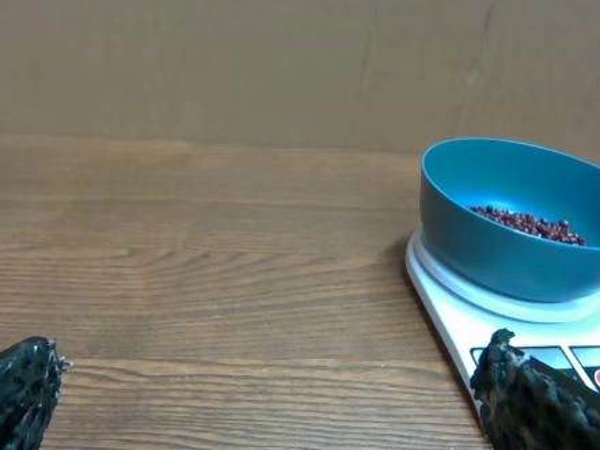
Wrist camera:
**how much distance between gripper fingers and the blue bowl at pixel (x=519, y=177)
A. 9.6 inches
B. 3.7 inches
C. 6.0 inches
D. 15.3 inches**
D

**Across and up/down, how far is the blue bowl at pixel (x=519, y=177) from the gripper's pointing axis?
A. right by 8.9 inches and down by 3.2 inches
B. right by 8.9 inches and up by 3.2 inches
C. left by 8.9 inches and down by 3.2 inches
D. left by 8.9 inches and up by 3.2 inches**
A

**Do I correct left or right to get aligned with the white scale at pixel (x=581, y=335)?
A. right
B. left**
A

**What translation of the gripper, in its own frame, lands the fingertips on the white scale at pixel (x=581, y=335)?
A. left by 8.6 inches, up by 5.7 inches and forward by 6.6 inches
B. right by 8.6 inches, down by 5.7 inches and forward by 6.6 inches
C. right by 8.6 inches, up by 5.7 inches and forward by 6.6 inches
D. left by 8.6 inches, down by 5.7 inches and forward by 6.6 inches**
B

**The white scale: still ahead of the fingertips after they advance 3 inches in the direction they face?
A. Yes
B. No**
A

